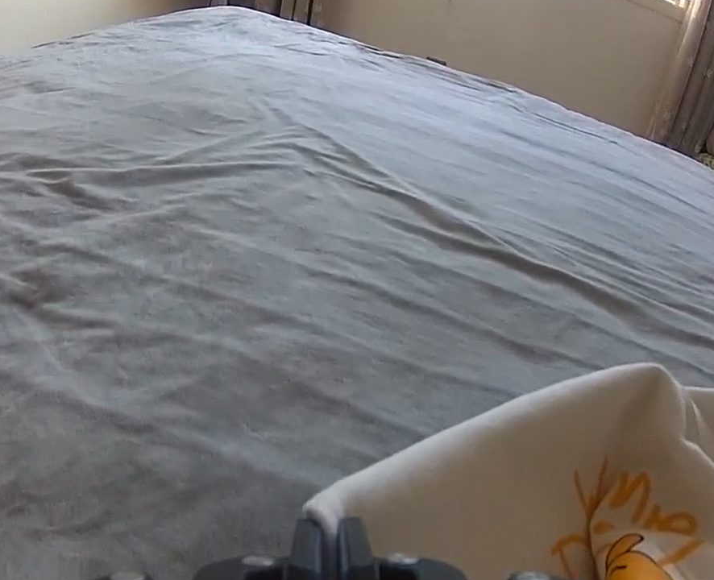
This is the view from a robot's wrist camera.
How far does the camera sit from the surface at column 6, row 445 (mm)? about 205 mm
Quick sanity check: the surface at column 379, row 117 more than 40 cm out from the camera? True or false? true
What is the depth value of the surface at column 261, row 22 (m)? about 1.381 m
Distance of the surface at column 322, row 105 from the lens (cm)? about 78.5 cm
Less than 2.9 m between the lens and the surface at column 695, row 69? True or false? true
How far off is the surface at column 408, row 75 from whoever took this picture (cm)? about 116.9 cm
